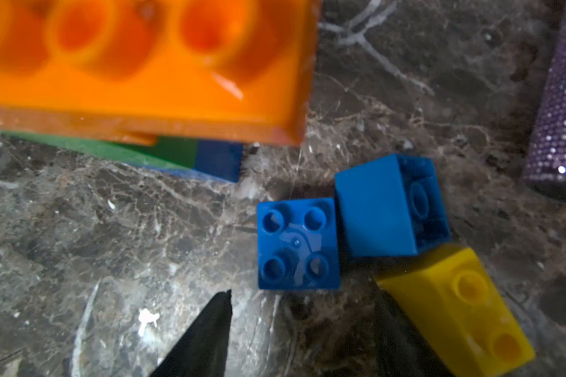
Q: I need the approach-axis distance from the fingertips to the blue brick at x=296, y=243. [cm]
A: 1.2 centimetres or so.
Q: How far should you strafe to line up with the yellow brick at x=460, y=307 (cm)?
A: Should be 5.0 centimetres to the right.
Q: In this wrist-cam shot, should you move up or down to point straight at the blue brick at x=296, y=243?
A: Shift up, then it points at the blue brick at x=296, y=243.
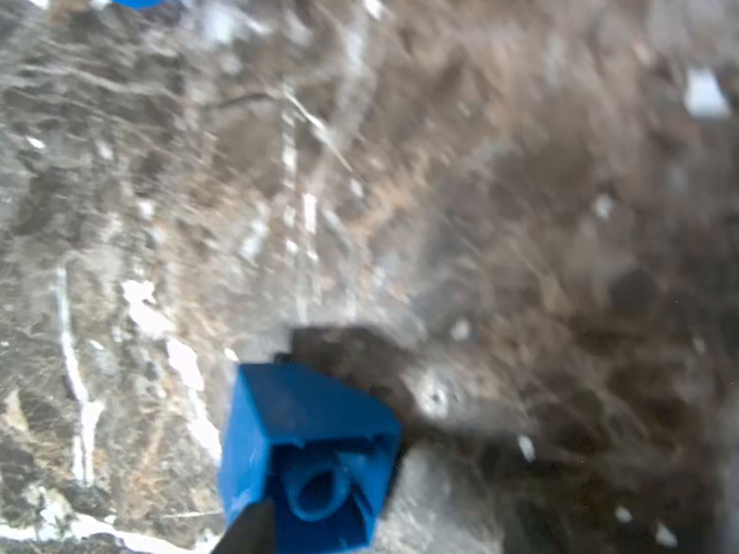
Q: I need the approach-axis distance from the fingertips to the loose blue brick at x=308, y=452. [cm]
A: 1.5 centimetres or so.
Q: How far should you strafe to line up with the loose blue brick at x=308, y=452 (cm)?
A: Should be 1.6 centimetres to the left.
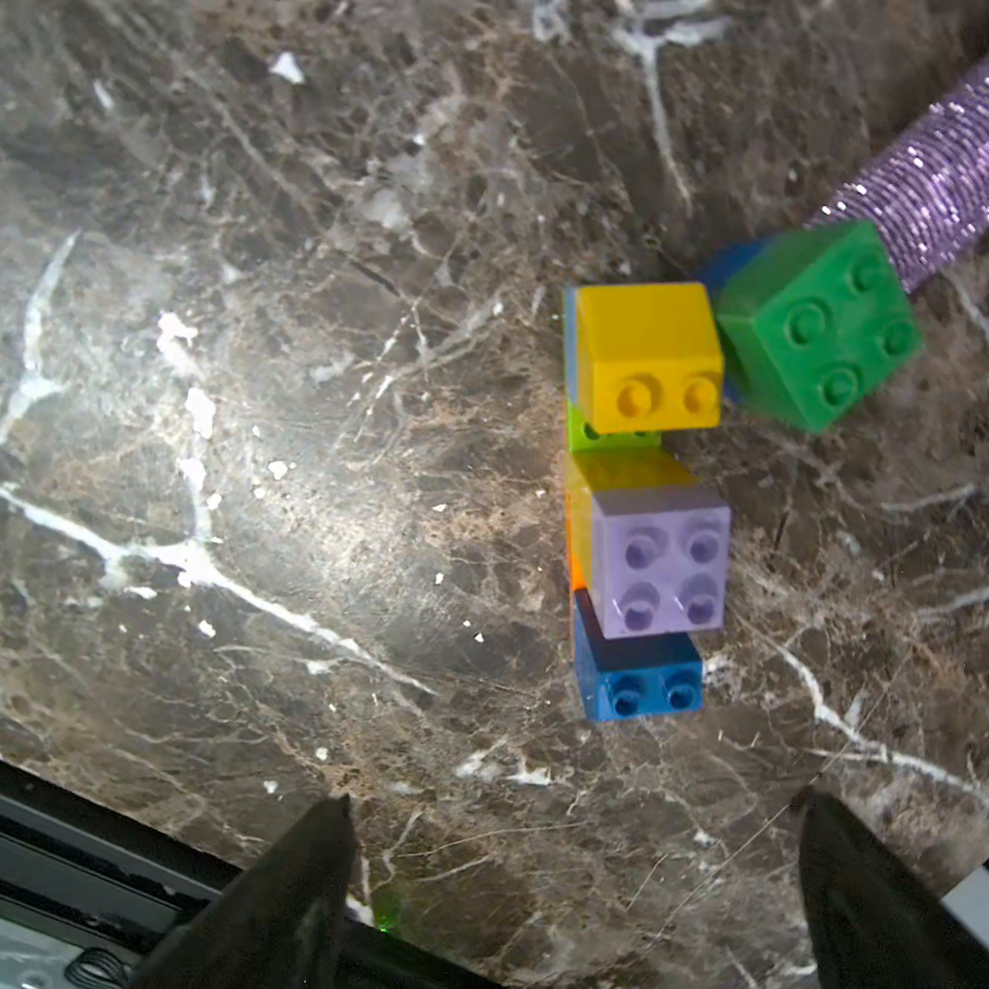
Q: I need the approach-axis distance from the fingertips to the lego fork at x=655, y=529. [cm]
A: 5.6 centimetres or so.
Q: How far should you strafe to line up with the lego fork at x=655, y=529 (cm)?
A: Should be 2.1 centimetres to the right.
